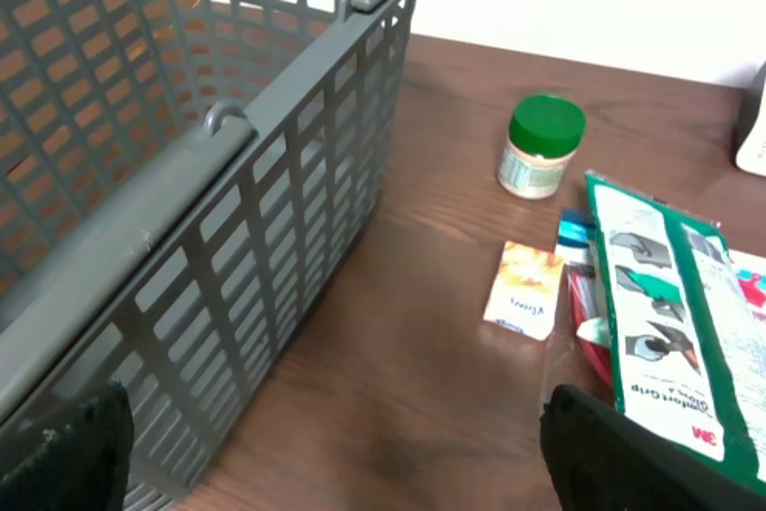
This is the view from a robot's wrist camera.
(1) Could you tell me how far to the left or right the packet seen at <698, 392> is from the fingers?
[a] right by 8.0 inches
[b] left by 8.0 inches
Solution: a
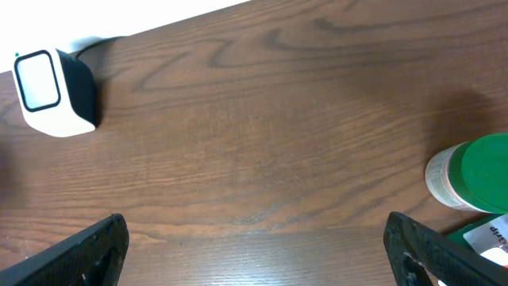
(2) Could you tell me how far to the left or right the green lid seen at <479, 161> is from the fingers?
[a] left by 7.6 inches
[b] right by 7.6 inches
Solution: b
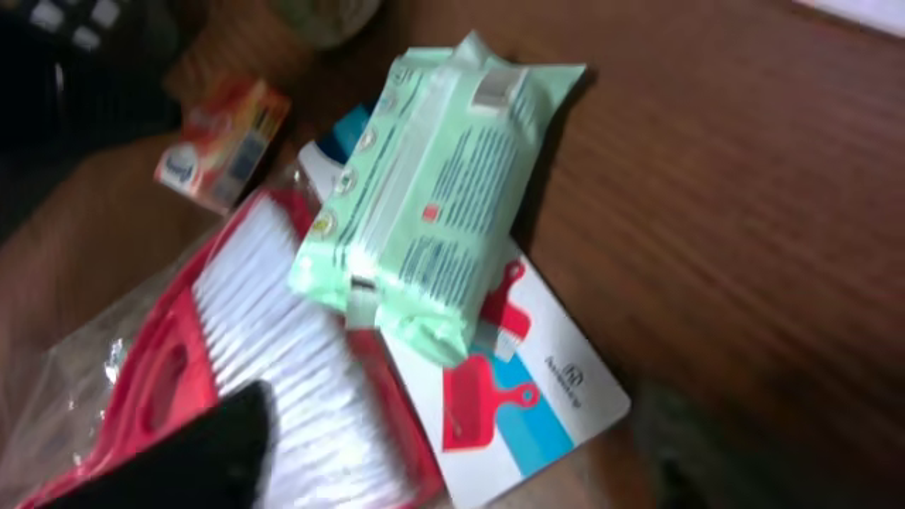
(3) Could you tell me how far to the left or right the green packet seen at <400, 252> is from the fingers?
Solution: Left by 0.7 inches.
